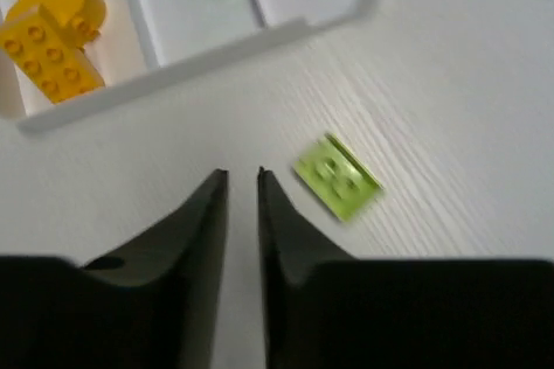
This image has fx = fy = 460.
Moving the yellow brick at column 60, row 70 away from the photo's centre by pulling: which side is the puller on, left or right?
Left.

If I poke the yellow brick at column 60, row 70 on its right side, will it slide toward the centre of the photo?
No.

